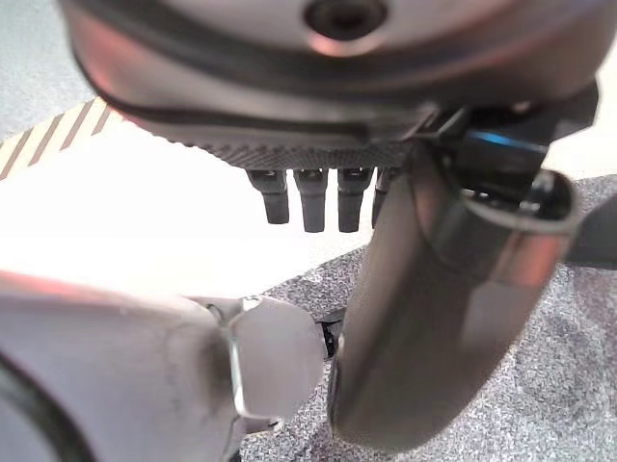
Could you check which is nearer to the camera, the surface at [425, 315] or the surface at [256, 404]? The surface at [425, 315]
Say which is nearer to the lens: the surface at [199, 352] or the surface at [442, 270]. The surface at [442, 270]
Quick one: depth of the surface at [240, 266]? Roughly is fine. Around 467 mm
The surface at [374, 297] is how far from the camera? Roughly is fine. Around 78 mm
